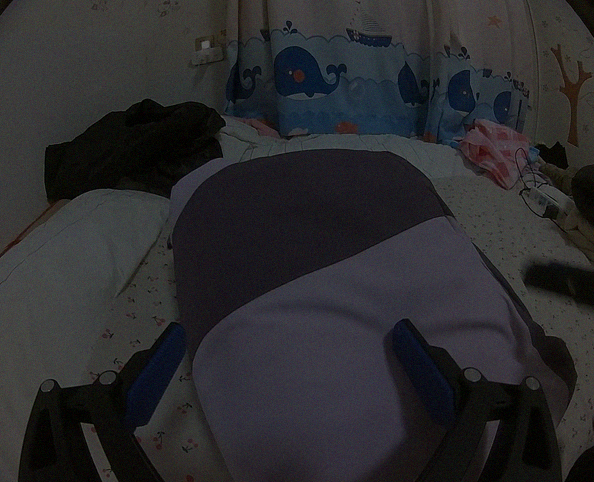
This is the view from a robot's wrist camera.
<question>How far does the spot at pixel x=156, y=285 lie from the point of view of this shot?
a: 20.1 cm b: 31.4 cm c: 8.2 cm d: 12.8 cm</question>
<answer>b</answer>
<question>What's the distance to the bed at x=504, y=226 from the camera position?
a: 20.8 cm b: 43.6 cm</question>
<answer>b</answer>
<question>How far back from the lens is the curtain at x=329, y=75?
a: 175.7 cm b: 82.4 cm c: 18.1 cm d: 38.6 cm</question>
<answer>b</answer>
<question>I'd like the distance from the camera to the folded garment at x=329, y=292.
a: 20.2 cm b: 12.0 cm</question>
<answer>b</answer>
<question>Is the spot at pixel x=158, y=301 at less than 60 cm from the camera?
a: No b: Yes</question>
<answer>b</answer>
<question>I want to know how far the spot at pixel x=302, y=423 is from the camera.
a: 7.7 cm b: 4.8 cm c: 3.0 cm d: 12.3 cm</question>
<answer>a</answer>
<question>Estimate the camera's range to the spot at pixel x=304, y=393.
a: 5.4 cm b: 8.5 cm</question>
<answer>b</answer>
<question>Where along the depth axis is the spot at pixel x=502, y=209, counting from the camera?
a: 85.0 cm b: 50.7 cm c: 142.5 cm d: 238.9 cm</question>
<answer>b</answer>
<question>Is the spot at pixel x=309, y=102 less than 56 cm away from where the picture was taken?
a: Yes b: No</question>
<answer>b</answer>
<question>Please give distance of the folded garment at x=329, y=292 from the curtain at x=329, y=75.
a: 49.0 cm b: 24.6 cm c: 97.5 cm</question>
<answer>c</answer>
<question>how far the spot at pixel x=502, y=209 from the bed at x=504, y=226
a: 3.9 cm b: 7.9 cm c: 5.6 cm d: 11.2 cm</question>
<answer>d</answer>
